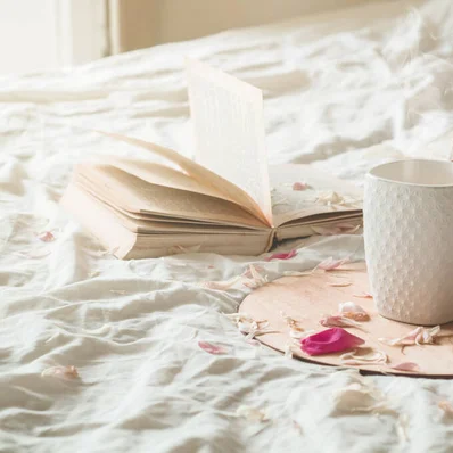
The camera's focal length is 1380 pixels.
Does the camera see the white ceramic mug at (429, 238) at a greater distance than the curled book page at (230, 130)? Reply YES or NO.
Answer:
NO
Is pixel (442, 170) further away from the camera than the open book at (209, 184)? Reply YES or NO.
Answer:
NO
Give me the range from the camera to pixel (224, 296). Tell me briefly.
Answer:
The estimated depth of pixel (224, 296) from the camera is 93.9 centimetres.
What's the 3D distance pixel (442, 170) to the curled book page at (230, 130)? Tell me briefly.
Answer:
The Euclidean distance from pixel (442, 170) to the curled book page at (230, 130) measures 23.3 centimetres.
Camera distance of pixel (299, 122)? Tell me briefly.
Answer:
The range from the camera to pixel (299, 122) is 144.0 centimetres.
